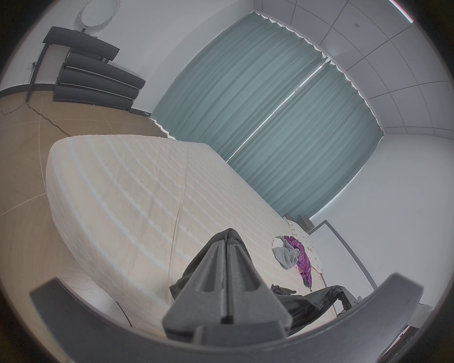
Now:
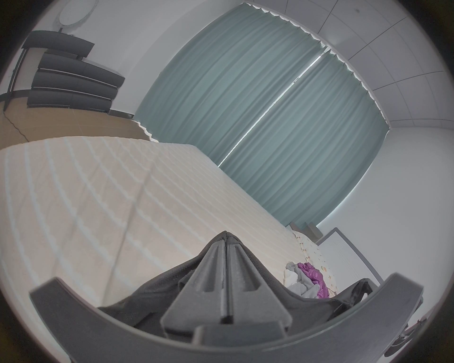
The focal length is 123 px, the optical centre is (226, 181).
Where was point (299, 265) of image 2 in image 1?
[285, 237]
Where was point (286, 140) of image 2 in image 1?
[284, 142]
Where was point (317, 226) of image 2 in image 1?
[310, 219]
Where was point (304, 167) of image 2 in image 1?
[299, 166]
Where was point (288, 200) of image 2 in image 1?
[284, 194]
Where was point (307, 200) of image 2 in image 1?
[301, 195]
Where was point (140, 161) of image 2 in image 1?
[179, 155]
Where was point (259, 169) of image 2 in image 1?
[260, 165]
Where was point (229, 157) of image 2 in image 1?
[235, 154]
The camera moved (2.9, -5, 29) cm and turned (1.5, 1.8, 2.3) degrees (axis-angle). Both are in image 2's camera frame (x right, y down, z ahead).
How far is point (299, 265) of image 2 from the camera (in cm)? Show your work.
Same point in image 1: (285, 237)
Lens distortion: too large to triangulate
Depth: about 54.7 cm
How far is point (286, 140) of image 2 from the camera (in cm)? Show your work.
Same point in image 1: (284, 142)
Lens distortion: too large to triangulate
Depth: about 134.9 cm
